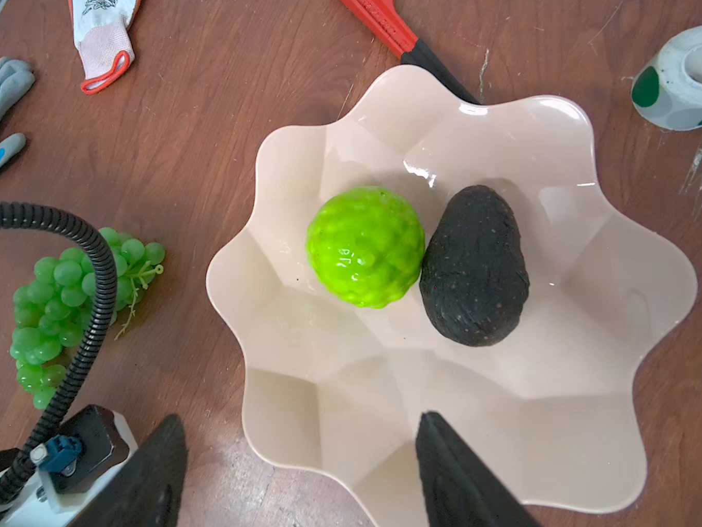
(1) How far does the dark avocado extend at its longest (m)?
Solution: 0.084
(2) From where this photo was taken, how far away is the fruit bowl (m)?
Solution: 0.246
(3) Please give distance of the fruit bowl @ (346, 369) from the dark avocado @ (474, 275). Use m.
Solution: 0.108
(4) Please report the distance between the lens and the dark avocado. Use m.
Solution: 0.194
